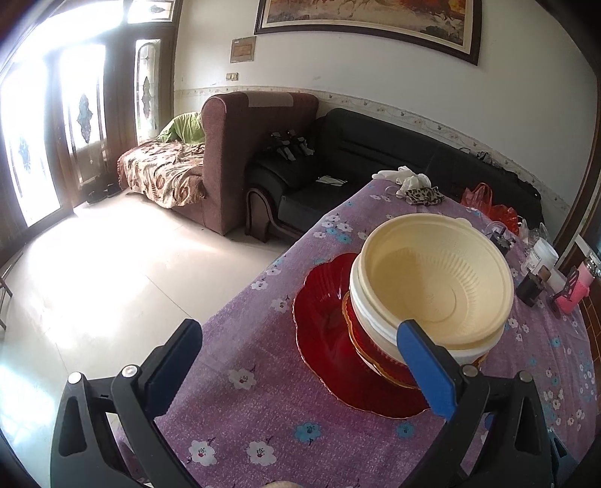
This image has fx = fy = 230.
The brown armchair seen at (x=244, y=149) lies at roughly 3.9 feet from the camera.
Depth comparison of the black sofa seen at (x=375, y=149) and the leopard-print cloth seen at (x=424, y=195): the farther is the black sofa.
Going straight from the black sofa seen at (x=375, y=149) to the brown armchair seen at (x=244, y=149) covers 2.8 feet.
